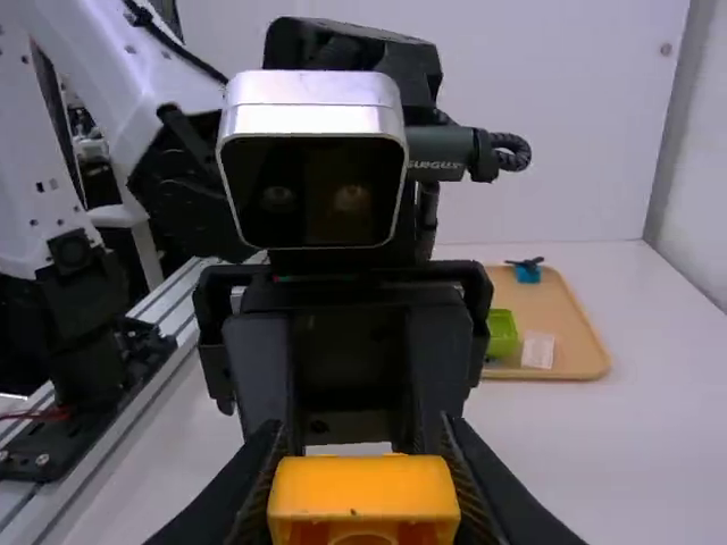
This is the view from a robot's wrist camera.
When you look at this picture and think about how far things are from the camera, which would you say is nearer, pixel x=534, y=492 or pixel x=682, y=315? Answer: It looks like pixel x=534, y=492 is nearer.
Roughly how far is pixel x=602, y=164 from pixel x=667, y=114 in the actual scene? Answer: I get 11.4 centimeters.
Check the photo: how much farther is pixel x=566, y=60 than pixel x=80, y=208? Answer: Roughly 31.1 centimeters.
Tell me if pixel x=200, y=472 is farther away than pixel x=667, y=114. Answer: no
